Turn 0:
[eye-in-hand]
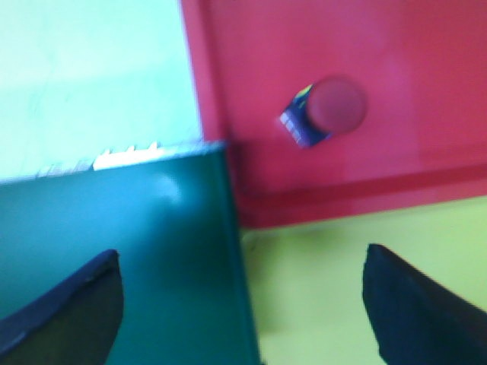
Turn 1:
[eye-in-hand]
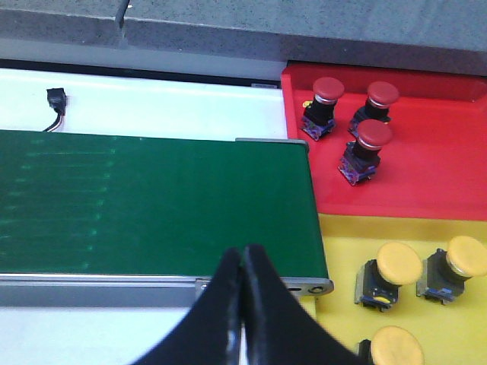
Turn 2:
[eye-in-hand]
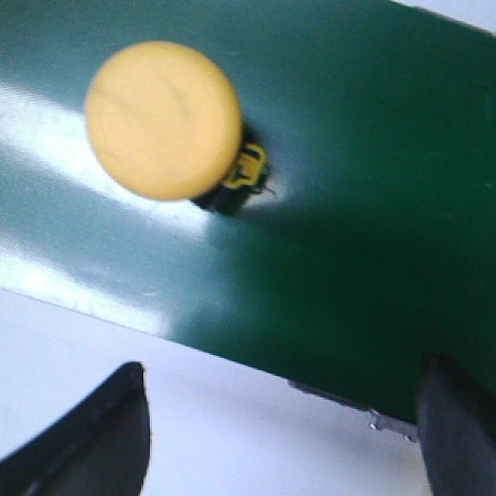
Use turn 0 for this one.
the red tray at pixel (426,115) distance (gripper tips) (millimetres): 273
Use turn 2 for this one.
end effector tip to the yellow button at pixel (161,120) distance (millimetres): 77
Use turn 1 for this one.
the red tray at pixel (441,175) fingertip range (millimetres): 438
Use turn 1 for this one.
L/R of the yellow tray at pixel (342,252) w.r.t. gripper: right
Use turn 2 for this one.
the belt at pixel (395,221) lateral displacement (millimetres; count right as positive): +40
